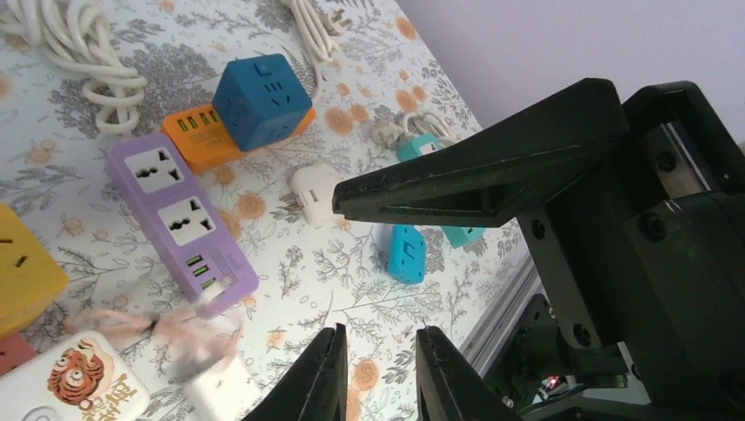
<question>If the photo is revealed on screen with an upward wipe, which of the purple power strip or the blue cube plug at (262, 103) shows up first?</question>
<answer>the purple power strip</answer>
<question>If a loop walks image rows from top to bottom, which of the purple power strip or the blue cube plug does it hit first?</question>
<answer>the blue cube plug</answer>
<question>Where would you grab the purple power strip, its right or left side, to pull it out toward the nearest side edge of the image?</question>
<answer>left</answer>
<question>Sorting detections by x ascending, would the purple power strip come after or before an object sitting exactly at the image centre?</question>
<answer>before</answer>
